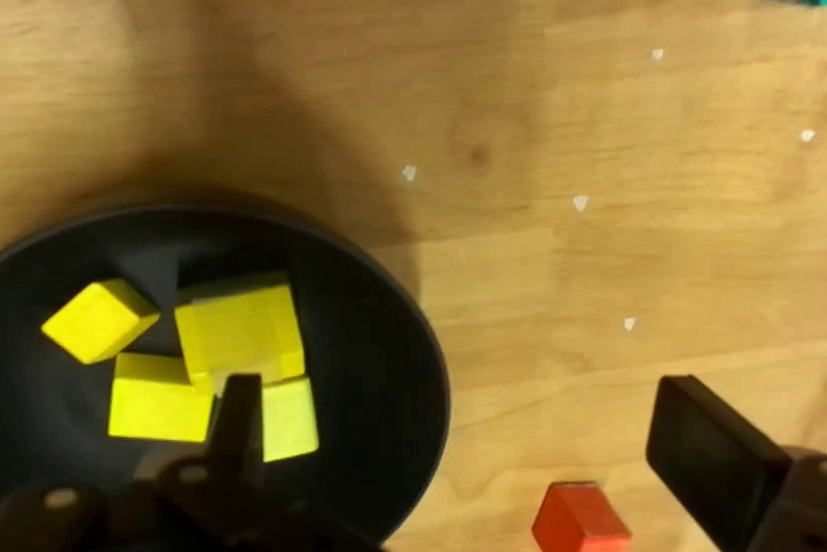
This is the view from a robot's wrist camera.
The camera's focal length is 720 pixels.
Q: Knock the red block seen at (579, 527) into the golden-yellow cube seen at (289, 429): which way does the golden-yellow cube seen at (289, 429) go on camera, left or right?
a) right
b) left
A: b
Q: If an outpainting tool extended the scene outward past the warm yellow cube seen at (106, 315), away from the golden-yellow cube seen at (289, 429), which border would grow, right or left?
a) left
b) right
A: a
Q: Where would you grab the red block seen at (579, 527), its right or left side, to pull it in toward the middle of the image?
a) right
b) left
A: b
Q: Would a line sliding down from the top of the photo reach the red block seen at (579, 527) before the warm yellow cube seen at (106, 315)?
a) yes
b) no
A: b
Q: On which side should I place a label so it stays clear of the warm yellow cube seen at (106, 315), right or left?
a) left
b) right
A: b
